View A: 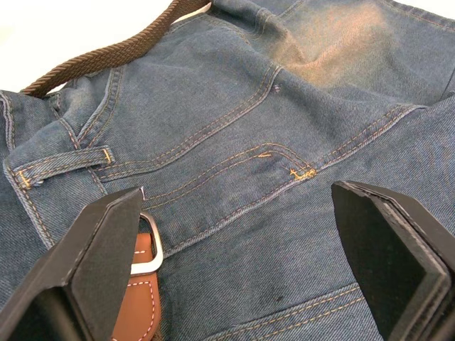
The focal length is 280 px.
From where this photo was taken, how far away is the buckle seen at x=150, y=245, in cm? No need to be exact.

Approx. 14 centimetres.

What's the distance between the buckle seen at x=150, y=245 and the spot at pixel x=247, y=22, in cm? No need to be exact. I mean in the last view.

Approx. 21 centimetres.

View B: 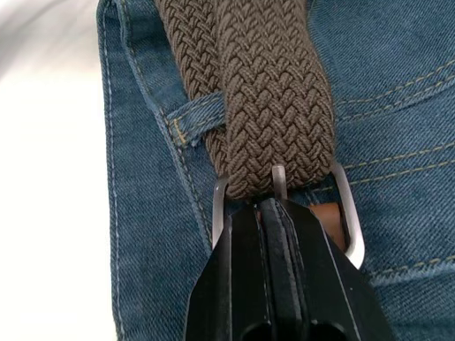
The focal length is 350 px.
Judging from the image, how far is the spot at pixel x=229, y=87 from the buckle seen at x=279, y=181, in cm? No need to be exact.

Approx. 3 centimetres.

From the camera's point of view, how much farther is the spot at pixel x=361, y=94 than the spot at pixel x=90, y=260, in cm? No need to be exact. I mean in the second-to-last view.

Approx. 15 centimetres.

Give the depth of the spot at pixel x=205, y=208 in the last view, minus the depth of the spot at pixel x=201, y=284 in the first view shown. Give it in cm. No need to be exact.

-3 centimetres.

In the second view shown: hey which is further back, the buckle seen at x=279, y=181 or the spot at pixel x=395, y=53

The spot at pixel x=395, y=53.

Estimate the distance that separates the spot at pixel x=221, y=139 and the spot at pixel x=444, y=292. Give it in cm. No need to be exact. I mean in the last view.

Approx. 7 centimetres.

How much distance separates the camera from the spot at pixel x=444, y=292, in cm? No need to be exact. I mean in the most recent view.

Approx. 8 centimetres.

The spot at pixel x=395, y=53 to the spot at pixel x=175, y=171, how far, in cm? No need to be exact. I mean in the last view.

Approx. 9 centimetres.

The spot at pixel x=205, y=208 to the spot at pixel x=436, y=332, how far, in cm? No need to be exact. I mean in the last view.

Approx. 7 centimetres.

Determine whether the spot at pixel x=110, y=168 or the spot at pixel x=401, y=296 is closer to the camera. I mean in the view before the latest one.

The spot at pixel x=401, y=296.

